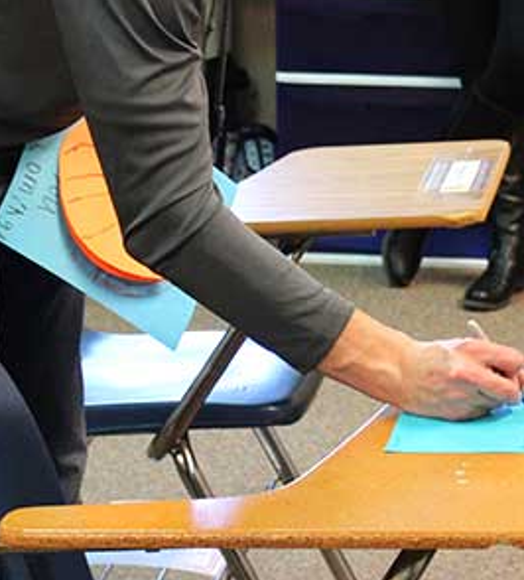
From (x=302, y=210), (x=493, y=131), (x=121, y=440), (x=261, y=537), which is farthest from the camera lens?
(x=493, y=131)

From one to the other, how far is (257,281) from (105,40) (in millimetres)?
227

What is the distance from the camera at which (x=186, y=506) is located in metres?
1.48

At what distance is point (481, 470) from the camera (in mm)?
1499

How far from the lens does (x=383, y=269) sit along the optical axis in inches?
178

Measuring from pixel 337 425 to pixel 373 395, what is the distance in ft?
6.35

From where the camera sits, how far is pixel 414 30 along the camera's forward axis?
443 centimetres

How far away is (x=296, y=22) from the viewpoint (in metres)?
4.47

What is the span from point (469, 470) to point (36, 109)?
1.83ft

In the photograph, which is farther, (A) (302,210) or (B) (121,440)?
(B) (121,440)

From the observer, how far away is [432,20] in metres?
4.41

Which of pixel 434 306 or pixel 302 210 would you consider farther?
pixel 434 306

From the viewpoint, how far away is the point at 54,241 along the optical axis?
1.89m

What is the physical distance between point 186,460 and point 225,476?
36.0 inches

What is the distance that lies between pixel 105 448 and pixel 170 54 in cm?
198

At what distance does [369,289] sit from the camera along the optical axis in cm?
442

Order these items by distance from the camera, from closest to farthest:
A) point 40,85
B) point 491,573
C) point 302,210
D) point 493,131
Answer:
1. point 40,85
2. point 302,210
3. point 491,573
4. point 493,131

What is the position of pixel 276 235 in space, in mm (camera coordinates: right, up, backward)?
(17, 61, -2290)

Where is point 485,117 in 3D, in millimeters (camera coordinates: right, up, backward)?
(469, 361, -4234)

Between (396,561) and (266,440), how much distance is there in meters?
1.20

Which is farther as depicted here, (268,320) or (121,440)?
(121,440)

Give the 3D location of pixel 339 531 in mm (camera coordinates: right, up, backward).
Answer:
(53, -164, -1394)

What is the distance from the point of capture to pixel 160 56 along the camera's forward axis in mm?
1594
